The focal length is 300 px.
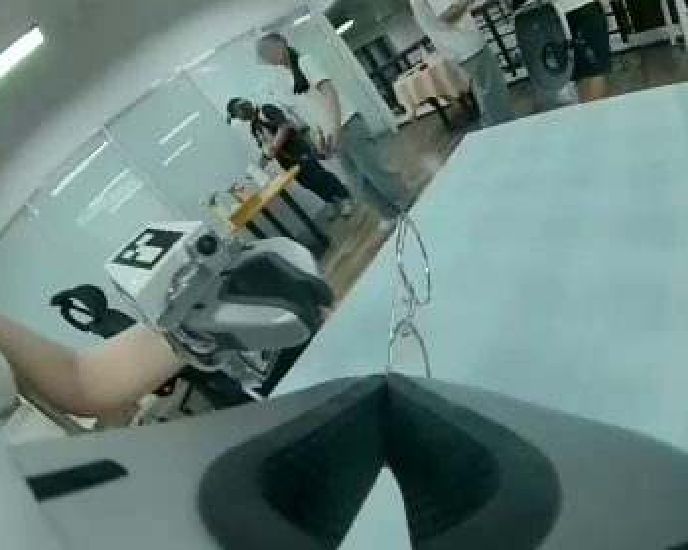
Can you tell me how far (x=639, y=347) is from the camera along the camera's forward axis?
0.560 feet

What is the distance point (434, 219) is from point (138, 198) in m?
3.498

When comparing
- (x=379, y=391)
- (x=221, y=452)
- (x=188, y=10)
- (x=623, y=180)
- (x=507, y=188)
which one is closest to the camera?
(x=221, y=452)

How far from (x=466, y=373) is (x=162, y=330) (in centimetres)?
26.8

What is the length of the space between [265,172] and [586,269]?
8.903ft

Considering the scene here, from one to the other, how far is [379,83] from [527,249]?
4.483 meters

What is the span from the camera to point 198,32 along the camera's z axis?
276.0 cm

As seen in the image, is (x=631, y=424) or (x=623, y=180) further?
(x=623, y=180)

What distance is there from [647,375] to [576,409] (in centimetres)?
6.2

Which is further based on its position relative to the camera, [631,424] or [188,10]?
[188,10]

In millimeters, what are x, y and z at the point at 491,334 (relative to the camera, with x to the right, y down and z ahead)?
(150, 64, 284)

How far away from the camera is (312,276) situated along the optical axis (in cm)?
20.2

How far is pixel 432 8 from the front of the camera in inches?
55.44

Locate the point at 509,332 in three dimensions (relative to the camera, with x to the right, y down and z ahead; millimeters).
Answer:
(163, 61, 271)

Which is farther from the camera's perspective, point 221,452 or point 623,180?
point 623,180

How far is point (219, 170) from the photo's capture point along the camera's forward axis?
126.88 inches

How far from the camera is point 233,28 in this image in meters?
2.933

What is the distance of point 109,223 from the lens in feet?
9.347

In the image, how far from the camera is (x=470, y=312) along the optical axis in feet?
1.051

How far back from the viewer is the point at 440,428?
0.258ft

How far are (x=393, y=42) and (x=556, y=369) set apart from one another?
496.0 centimetres

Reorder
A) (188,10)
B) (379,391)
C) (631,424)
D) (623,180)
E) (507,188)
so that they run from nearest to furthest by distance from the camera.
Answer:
1. (379,391)
2. (631,424)
3. (623,180)
4. (507,188)
5. (188,10)

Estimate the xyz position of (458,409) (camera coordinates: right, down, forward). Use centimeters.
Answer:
(3.2, 4.0, 8.0)
